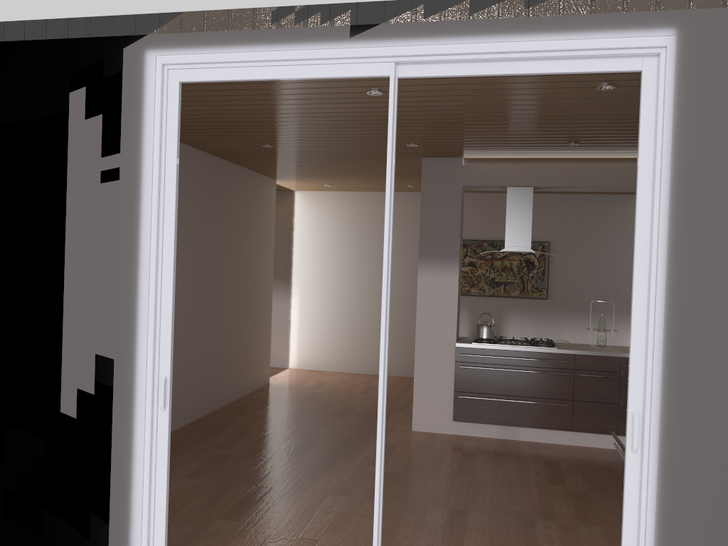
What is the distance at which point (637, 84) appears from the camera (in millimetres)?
3537

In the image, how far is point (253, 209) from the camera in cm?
762

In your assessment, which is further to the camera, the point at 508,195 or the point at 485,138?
the point at 508,195

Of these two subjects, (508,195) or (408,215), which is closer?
(508,195)

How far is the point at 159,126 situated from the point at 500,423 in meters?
4.30

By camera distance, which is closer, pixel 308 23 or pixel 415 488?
pixel 308 23

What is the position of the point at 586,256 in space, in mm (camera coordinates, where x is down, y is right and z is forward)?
(-230, 3066, 8674)

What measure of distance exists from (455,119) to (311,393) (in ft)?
14.5

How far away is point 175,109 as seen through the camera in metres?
3.03

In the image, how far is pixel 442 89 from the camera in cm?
379

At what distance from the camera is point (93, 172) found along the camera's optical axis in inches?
122

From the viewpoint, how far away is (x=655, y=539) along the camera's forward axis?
2.56 m

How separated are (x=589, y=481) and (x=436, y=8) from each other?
3820 millimetres

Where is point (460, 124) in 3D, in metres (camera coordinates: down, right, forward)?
(-1.11, 0.72, 4.68)

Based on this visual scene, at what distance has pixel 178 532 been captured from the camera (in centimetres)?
375

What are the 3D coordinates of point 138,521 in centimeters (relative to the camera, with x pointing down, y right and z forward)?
(120, -109, 305)

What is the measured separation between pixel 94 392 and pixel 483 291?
6.60m

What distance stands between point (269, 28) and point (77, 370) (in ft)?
6.20

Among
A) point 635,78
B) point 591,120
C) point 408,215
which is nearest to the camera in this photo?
point 635,78

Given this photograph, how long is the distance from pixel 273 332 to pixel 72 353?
6.55m

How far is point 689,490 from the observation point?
253cm

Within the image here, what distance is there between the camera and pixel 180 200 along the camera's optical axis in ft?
19.4

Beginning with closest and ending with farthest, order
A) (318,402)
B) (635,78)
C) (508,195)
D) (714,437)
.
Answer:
(714,437)
(635,78)
(508,195)
(318,402)
